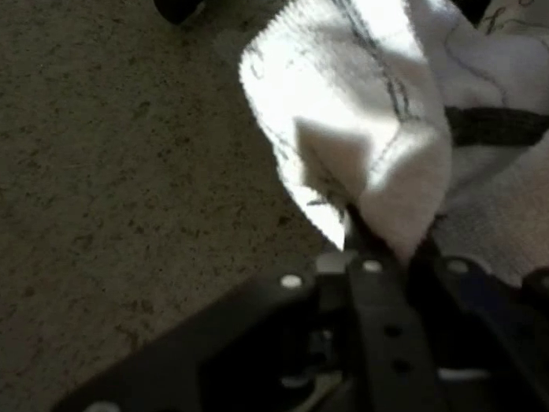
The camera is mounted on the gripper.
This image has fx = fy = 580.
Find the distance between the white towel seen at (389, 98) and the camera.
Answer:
148 mm.
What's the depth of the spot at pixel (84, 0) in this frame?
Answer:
533 mm.
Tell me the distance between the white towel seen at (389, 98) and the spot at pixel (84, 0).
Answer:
468 mm.
